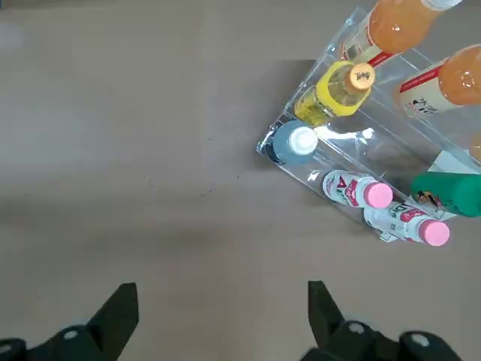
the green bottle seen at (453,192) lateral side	right
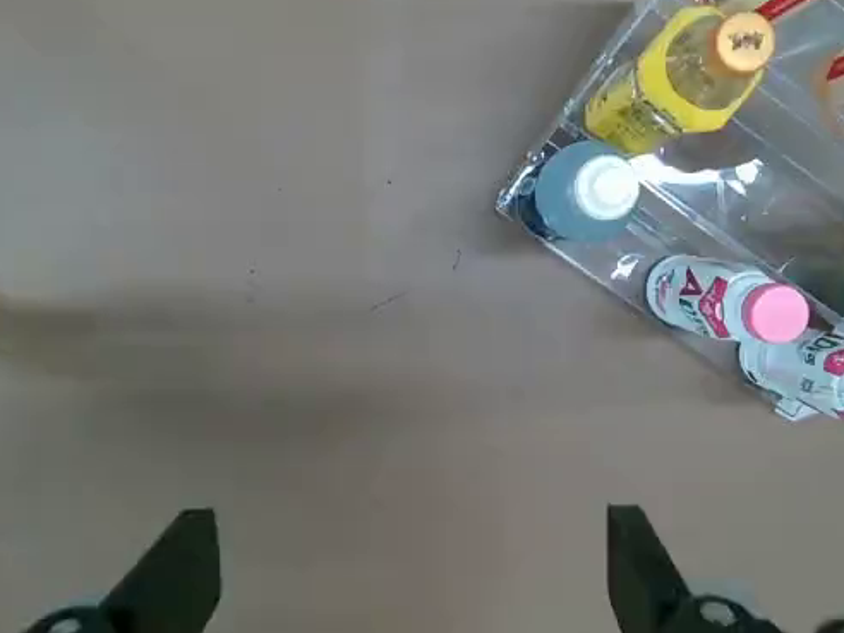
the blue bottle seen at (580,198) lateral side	right
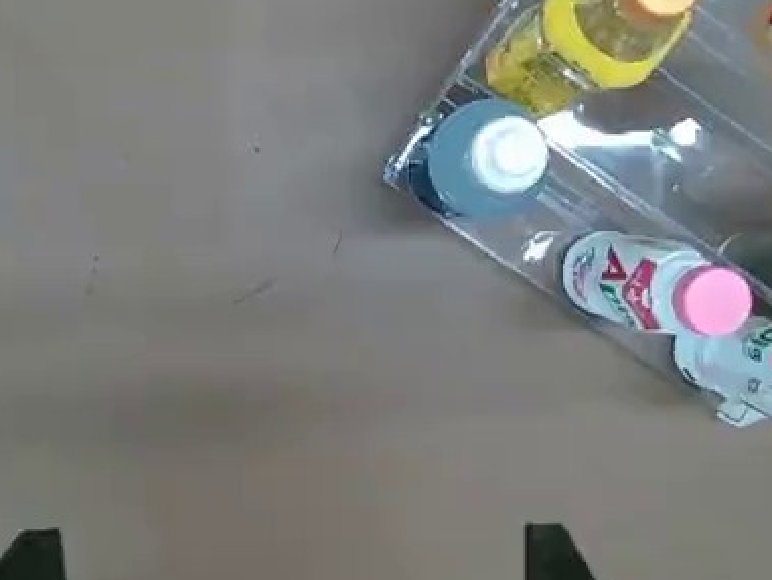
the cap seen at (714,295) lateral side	right
